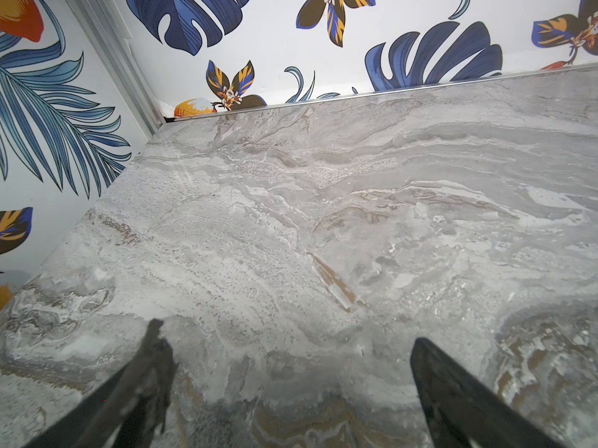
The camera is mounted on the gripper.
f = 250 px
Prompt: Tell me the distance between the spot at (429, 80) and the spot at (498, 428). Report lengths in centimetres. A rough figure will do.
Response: 46 cm

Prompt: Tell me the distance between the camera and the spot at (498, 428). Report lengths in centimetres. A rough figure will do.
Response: 7 cm

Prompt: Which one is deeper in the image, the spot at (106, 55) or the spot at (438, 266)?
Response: the spot at (106, 55)

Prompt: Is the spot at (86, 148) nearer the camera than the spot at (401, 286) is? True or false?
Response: false

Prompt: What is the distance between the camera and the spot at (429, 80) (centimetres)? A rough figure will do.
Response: 41 cm

